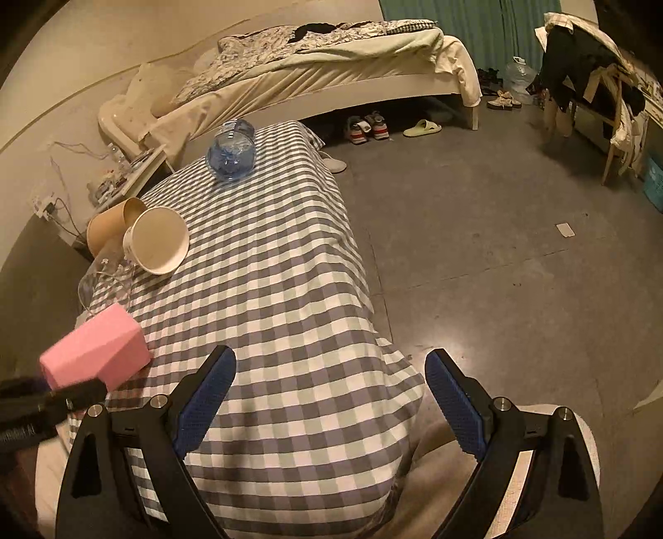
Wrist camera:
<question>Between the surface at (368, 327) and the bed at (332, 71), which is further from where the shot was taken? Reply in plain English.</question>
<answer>I'd go with the bed at (332, 71).</answer>
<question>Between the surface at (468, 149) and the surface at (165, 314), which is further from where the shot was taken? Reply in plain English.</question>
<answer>I'd go with the surface at (468, 149).</answer>
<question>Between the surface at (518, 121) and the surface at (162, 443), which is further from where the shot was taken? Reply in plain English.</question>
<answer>I'd go with the surface at (518, 121).</answer>
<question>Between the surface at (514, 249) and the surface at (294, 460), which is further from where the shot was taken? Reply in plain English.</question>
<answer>I'd go with the surface at (514, 249).</answer>
